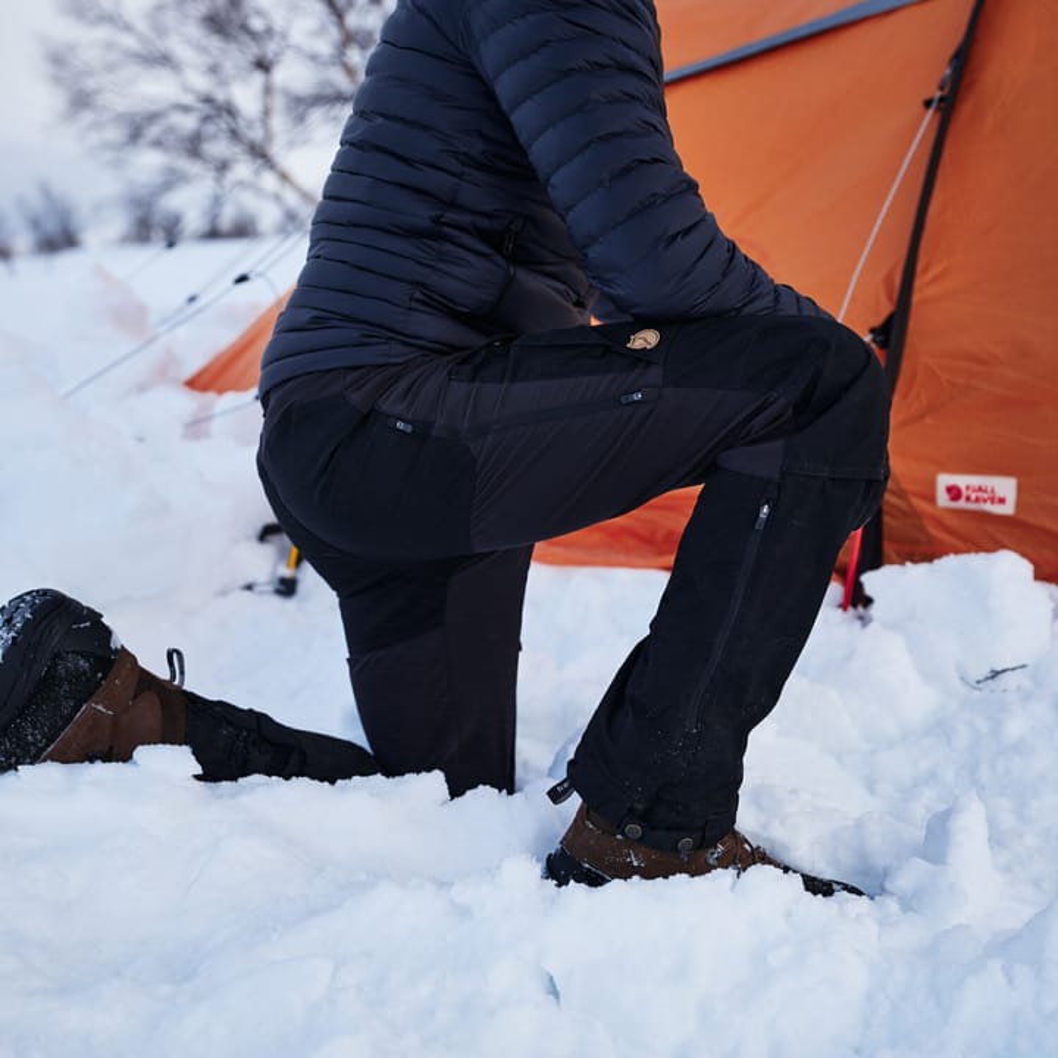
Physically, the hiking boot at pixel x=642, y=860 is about 0.3 m in length.
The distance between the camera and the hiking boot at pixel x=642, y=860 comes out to 1.3 m.
